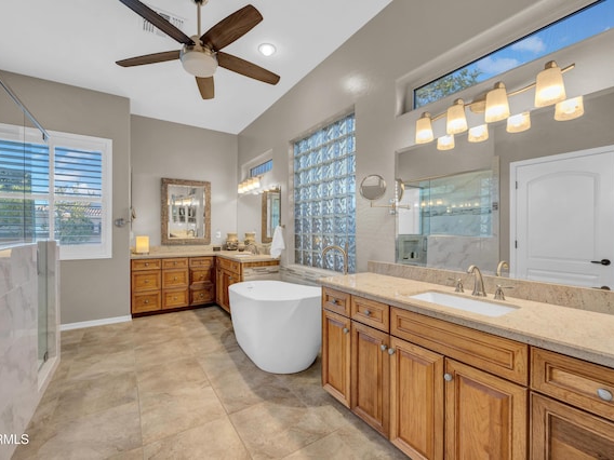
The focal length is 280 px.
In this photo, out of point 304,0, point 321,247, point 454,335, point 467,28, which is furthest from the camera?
point 321,247

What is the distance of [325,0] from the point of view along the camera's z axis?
2.24 m

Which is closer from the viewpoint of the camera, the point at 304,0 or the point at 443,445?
the point at 443,445

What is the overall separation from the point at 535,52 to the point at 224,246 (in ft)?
14.8

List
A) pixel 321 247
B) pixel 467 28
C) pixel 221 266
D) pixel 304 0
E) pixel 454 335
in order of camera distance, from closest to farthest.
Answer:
pixel 454 335 < pixel 467 28 < pixel 304 0 < pixel 321 247 < pixel 221 266

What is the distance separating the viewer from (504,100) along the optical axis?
5.21 feet

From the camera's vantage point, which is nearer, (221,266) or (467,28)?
(467,28)

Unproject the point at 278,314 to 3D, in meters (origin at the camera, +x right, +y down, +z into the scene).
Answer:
(-0.25, 0.72, 2.36)

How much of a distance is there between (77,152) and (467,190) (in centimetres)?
436

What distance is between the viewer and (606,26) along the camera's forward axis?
1383 mm

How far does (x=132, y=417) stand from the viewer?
1.86m

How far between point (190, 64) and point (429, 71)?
1765 mm

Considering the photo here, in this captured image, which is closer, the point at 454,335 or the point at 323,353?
the point at 454,335

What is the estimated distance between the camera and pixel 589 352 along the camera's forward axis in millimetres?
896

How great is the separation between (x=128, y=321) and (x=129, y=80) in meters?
3.11

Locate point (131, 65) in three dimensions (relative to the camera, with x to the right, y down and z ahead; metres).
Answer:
(-1.39, -1.30, 2.15)

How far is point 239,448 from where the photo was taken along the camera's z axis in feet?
5.29

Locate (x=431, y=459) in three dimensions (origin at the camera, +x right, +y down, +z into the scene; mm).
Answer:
(596, 1101, 1363)

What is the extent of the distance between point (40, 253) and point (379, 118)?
3086 mm

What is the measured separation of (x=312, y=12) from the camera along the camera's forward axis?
7.72 feet

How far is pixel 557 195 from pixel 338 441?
1.82m

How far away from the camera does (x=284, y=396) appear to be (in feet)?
6.93

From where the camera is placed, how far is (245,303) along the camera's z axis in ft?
8.32
